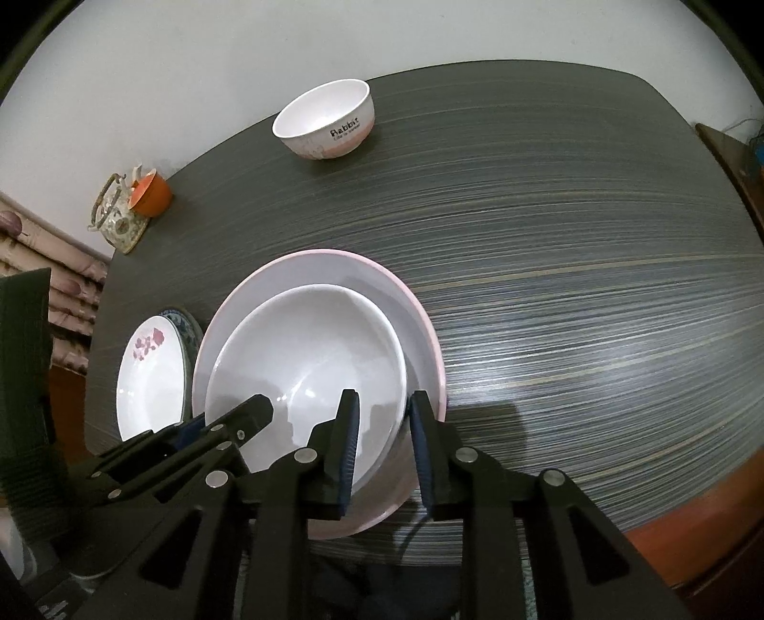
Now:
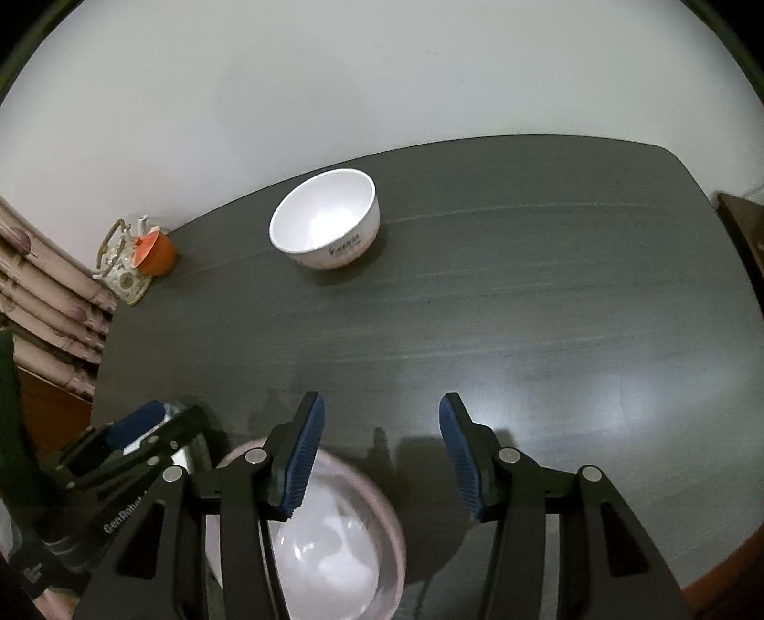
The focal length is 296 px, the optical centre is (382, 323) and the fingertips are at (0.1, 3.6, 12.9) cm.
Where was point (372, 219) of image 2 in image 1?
[368, 108]
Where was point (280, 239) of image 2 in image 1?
[283, 131]
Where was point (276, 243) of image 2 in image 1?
[278, 136]
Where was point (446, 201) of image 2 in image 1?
[434, 104]
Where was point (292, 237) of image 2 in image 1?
[295, 128]
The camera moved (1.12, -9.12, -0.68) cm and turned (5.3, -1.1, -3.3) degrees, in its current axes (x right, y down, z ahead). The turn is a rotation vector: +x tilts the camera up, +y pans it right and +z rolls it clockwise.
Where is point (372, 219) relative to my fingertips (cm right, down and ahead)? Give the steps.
Match in image 1: (368, 108)
Lens distortion: too large to triangulate
Depth by eye ≈ 25.0 cm
Right of the camera ≈ -0.9 cm
Down from the camera ≈ -9.2 cm
Offset = (right, down, depth) − fingertips = (-0.9, -9.2, 25.0) − (0.1, 3.6, 12.9) = (-1.0, -12.8, 12.1) cm
Is that point where the fingertips would close? no
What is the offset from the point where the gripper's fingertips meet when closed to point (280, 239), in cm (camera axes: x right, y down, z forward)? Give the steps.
Match in image 1: (283, 131)
Lens distortion: too large to triangulate
Depth by eye ≈ 27.3 cm
Right of the camera ≈ -10.1 cm
Down from the camera ≈ -8.3 cm
Offset = (right, down, depth) − fingertips = (-10.1, -8.3, 27.3) − (0.1, 3.6, 12.9) = (-10.2, -11.9, 14.4) cm
Is that point where the fingertips would close? no
